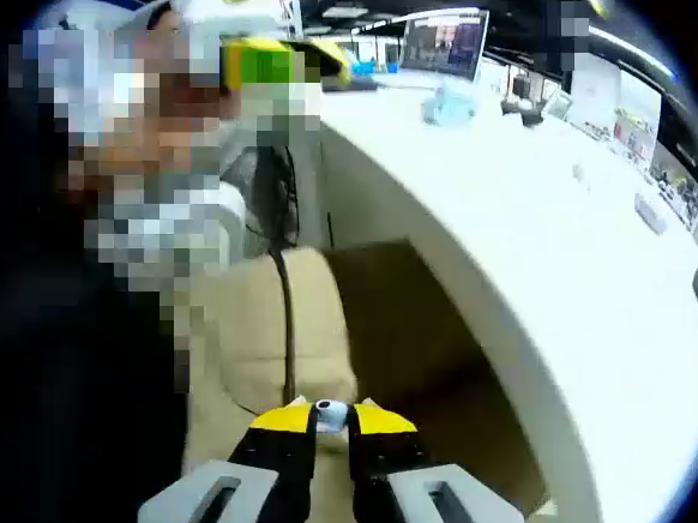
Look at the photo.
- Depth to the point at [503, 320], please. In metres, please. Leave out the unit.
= 0.061
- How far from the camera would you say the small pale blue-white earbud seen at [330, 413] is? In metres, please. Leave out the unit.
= 0.101
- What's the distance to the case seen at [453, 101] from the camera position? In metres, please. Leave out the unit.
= 0.172
